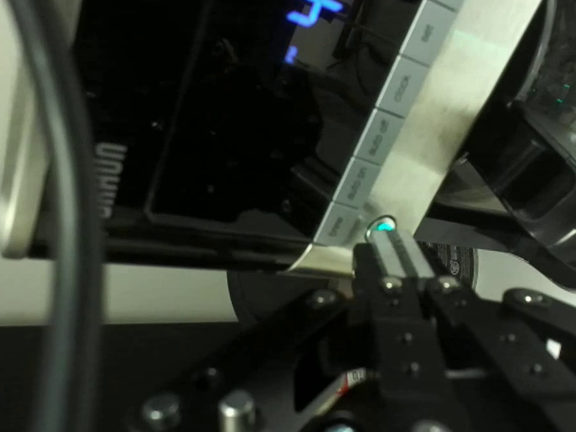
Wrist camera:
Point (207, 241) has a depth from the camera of 5.6 in.
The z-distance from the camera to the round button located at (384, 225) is 6.5 in.
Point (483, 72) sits 5.8 in from the camera.
